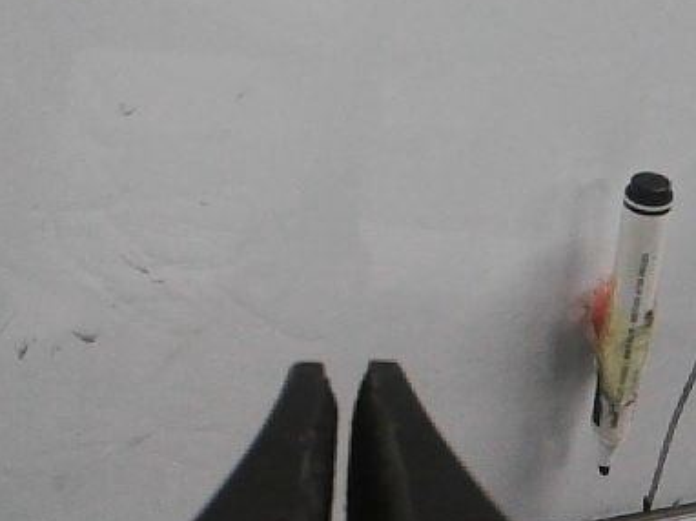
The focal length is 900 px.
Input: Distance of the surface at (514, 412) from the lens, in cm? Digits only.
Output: 36.2
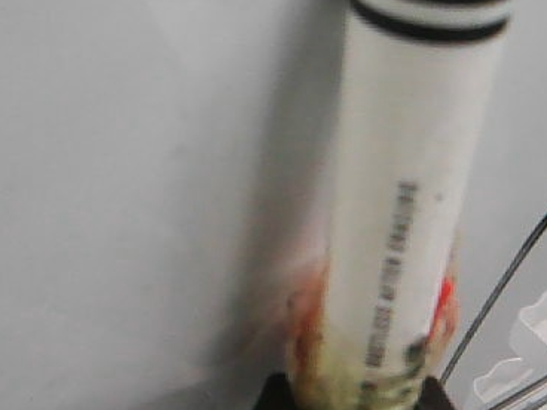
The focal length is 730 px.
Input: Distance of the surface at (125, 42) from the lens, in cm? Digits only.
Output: 6.9
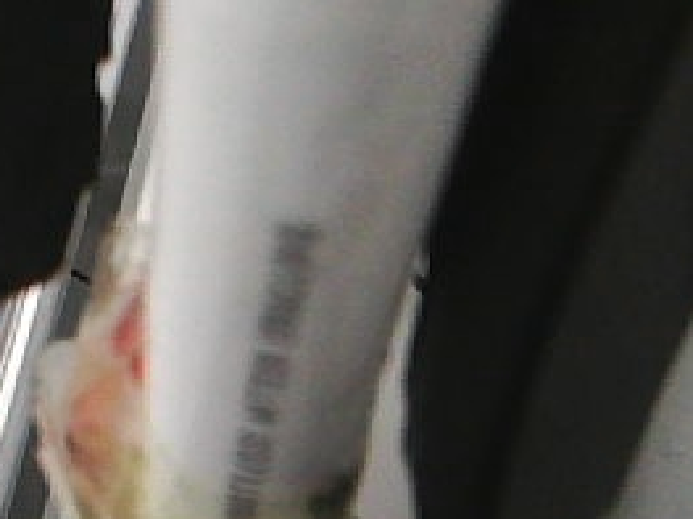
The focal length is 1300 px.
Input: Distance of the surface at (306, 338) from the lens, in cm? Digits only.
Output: 7.1
